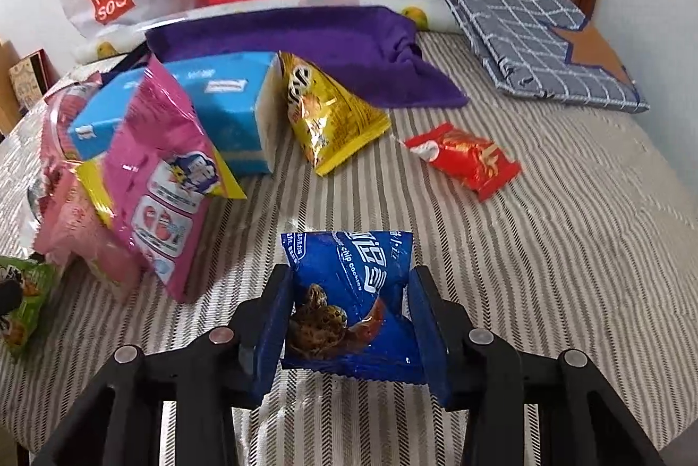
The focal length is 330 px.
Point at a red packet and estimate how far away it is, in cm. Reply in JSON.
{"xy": [466, 159], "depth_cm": 19.5}
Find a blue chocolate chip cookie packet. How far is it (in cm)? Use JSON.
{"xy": [352, 297], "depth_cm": 10.4}
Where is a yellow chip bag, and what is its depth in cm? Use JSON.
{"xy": [329, 115], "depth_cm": 21.2}
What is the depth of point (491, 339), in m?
0.070
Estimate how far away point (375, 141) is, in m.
0.240
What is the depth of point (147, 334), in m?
0.133
